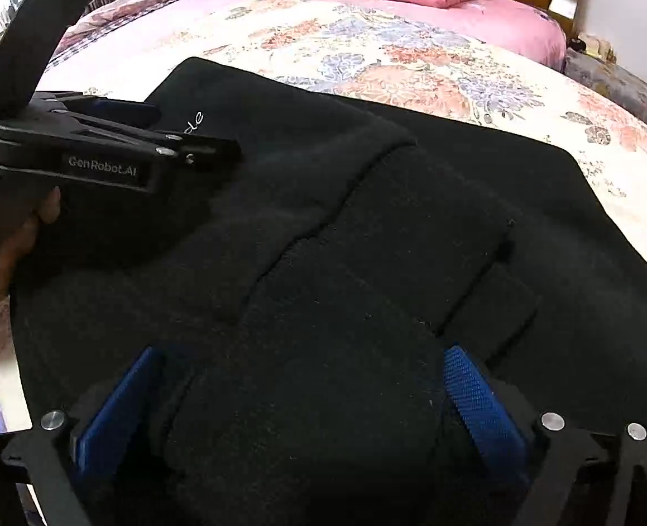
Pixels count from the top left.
Question: Which one's nearer, the point at [245, 392] or the point at [365, 126]?
Answer: the point at [245, 392]

Question: If I'm looking through this camera, how far away is the point at [250, 173]? (Unit: centimetres)
Answer: 14.9 cm

Question: If I'm looking through this camera, how far away is the point at [191, 404]? (Unit: centimetres)
Answer: 9.1 cm

Question: Camera distance of the point at [286, 275]? (Unit: centimetres)
Answer: 11.1 cm

Question: Estimate the camera's range to the point at [541, 19]. (Unit: centimetres)
Answer: 77.7 cm

Question: how far is it the point at [286, 275] to the point at [242, 269]
(Unit: centimetres)
Answer: 1.7 cm

